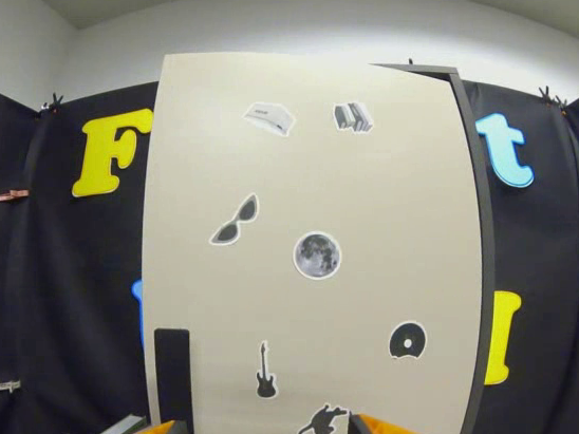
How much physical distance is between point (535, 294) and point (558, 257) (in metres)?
0.161

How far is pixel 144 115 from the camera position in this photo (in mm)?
988

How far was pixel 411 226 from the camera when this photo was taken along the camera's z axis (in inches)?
13.73

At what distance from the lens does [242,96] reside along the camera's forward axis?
0.351 metres

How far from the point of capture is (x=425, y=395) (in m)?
0.312

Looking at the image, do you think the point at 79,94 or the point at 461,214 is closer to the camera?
the point at 461,214

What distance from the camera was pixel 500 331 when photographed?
2.616 feet

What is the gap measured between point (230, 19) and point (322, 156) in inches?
45.59

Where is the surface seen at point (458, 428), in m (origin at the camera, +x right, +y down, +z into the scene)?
(0.212, 0.274, 0.303)

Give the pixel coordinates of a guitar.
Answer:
[267, 372]

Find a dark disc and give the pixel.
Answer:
[406, 340]

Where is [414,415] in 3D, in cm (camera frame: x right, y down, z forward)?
(14.6, 24.2, 30.5)

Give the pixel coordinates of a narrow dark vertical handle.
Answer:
(173, 383)

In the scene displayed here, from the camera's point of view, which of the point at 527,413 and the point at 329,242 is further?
the point at 527,413

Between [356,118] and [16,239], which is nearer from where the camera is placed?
[356,118]

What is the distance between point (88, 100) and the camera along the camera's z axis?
3.379 feet

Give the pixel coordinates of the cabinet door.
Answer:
(319, 199)

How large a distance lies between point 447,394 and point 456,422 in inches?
2.04

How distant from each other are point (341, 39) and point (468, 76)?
0.451 m

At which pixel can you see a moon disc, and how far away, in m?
(317, 255), 0.328 m

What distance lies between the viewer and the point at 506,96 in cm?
94.6

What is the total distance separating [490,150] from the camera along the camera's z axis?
89.9cm
